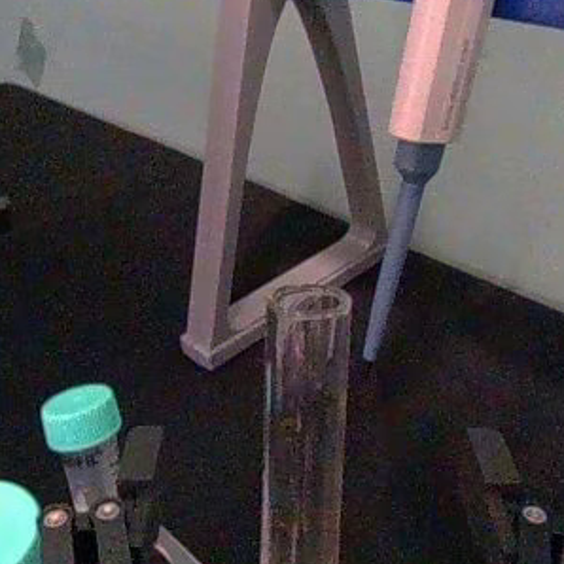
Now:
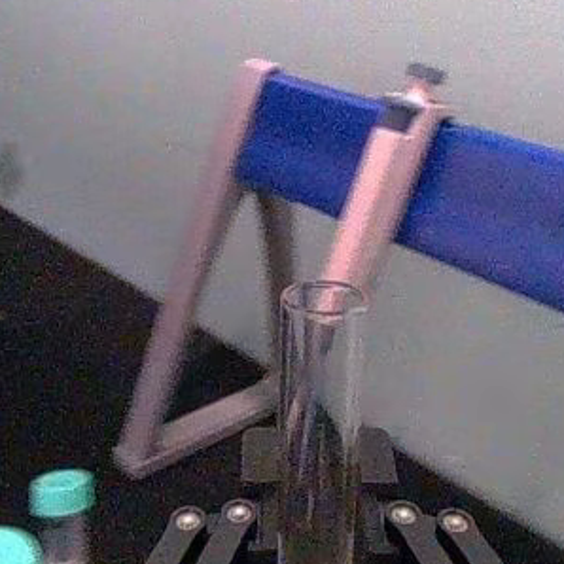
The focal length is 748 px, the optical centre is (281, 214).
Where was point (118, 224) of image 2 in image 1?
[155, 87]
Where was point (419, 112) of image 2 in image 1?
out of view
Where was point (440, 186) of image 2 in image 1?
out of view
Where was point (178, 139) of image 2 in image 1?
out of view
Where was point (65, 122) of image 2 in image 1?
out of view
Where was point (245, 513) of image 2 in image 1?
on the gripper
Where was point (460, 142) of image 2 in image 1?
out of view
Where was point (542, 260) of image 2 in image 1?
out of view
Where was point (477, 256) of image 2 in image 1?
out of view
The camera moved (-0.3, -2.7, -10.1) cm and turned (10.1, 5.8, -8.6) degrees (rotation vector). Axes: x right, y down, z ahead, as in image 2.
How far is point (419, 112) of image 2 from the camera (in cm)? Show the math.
Same point in image 1: out of view, so can't triangulate
Depth by eye ≈ 35.4 cm
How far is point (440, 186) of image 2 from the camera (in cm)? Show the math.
Same point in image 1: out of view, so can't triangulate
Depth by eye ≈ 37.0 cm
